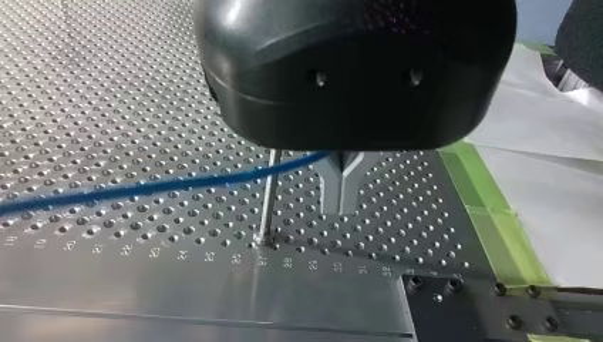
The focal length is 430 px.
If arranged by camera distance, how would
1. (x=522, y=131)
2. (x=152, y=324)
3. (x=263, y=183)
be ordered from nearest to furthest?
(x=152, y=324)
(x=263, y=183)
(x=522, y=131)

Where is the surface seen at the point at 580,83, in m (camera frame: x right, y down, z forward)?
(0.497, -0.183, 0.785)

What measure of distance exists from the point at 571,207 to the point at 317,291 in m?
0.311

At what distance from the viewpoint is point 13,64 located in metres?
0.493

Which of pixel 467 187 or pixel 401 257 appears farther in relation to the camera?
pixel 467 187

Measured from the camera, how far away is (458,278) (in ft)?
1.160

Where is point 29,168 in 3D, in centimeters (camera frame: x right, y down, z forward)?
(-23.7, -1.3, 37.0)

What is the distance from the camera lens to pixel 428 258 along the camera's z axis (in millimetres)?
365

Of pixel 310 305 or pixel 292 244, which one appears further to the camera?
pixel 292 244

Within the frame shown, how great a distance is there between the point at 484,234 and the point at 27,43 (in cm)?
57.4

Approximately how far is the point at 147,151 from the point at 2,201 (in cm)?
12.3

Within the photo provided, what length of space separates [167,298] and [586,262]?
1.200ft

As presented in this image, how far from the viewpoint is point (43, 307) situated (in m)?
0.276

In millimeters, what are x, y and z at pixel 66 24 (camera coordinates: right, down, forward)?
(-330, -219, 594)

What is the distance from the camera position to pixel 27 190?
35.1 cm

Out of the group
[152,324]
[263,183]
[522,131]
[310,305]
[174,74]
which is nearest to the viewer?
[152,324]

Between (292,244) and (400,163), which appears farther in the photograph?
(400,163)

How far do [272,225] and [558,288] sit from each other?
0.246 m

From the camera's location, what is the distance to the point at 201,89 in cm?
52.1

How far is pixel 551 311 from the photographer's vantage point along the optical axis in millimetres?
342

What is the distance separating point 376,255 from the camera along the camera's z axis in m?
0.358

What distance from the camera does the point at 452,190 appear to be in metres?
0.446

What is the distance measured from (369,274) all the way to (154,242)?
0.168 meters
